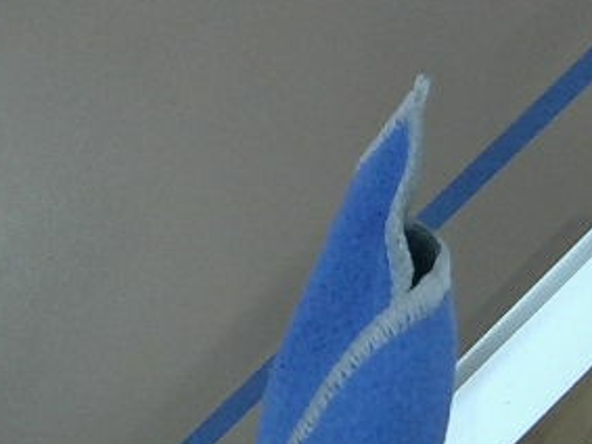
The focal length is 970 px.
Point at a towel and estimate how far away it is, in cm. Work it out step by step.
Position in the image: (356, 396)
Opposite edges: (270, 374), (449, 407)
Span in the image = sqrt((449 - 270)^2 + (407 - 374)^2) = 182 px
Physical span ≈ 3.6 cm
Distance from the camera = focal length * physical span / span in the image = 970 * 3.6 / 182 = 19.2 cm
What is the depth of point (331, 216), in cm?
41.0
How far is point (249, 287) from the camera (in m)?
0.416
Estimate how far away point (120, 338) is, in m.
0.430
